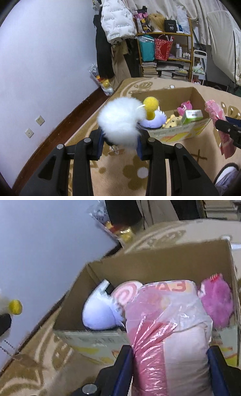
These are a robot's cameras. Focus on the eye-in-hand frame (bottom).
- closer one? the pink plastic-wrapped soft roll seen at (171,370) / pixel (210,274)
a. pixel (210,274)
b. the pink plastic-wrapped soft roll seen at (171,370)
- b. the pink plastic-wrapped soft roll seen at (171,370)
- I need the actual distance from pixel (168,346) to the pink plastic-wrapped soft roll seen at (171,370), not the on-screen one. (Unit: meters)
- 0.014 m
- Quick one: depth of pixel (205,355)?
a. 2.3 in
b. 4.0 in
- b. 4.0 in
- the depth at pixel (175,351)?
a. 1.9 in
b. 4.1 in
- b. 4.1 in
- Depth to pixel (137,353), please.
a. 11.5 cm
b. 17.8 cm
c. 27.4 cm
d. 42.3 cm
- a. 11.5 cm
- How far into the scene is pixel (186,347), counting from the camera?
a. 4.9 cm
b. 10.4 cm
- b. 10.4 cm
